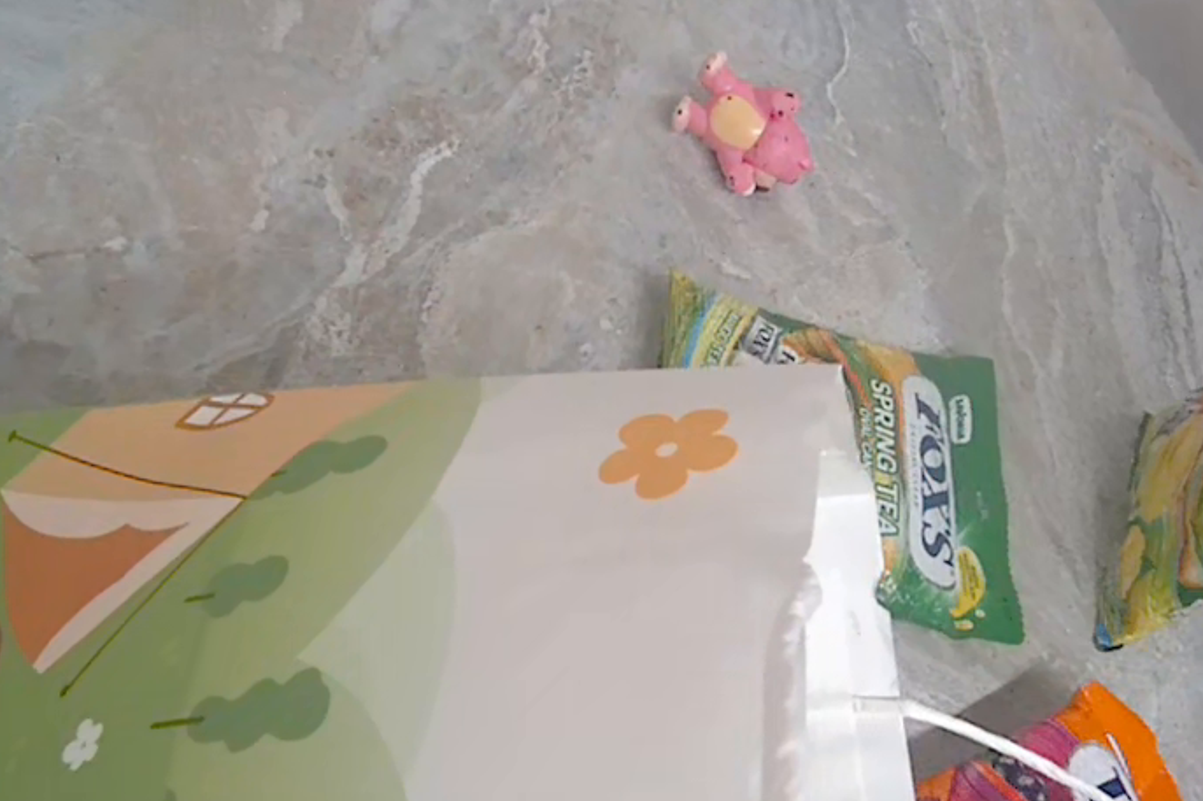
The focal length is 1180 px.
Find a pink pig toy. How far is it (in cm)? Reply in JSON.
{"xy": [747, 116], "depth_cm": 53.9}
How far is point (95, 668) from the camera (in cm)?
20.4
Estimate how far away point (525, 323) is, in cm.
48.4
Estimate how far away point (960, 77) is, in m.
0.649
